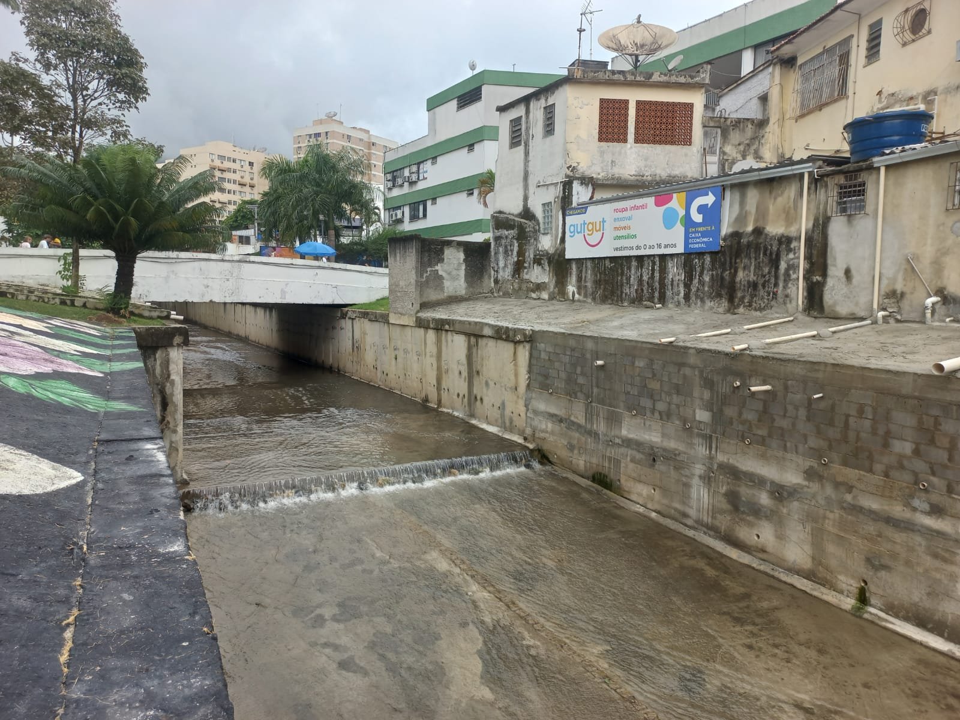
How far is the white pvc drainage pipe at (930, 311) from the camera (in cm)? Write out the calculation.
Endpoints: (936, 295), (924, 322)
True size ≈ 40.0 cm
Size in the image = sqrt((936 - 924)^2 + (322 - 295)^2) = 30 px
Focal length ≈ 670 px
Depth = focal length * true size / size in the image = 670 * 40.0 / 30 = 893.3 cm
